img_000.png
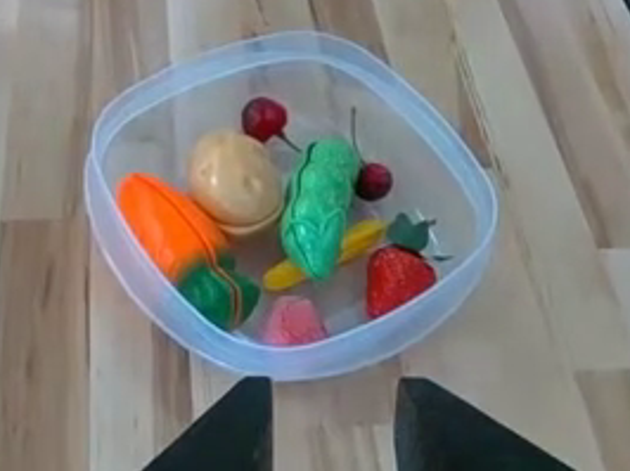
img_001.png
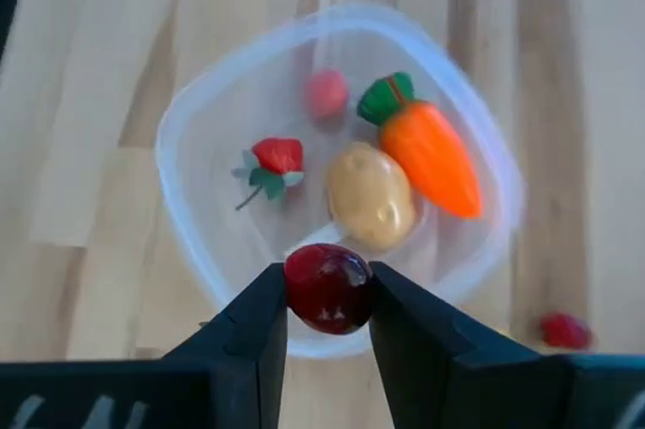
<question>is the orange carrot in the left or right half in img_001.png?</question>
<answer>right</answer>
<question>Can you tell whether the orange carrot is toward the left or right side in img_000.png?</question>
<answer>left</answer>
